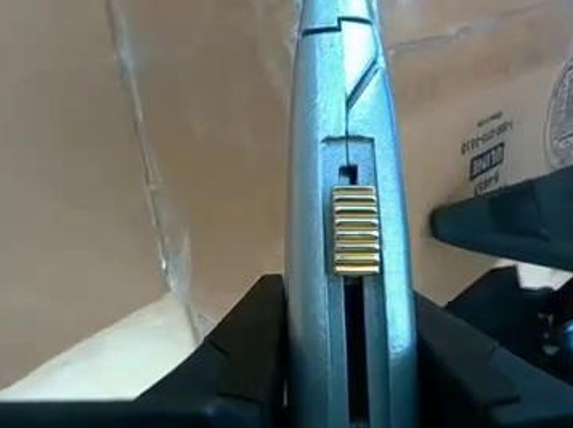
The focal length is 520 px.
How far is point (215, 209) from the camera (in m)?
0.193
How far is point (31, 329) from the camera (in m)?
0.196
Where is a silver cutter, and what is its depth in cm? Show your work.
Pixel: (344, 205)
Edges: (288, 223), (405, 221)
Apparent span = sqrt((405 - 288)**2 + (223 - 221)**2) = 117 px
True span ~ 1.8 cm
Distance = focal length * true span / apparent span = 520 * 1.8 / 117 = 8.0 cm
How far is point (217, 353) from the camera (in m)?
0.069
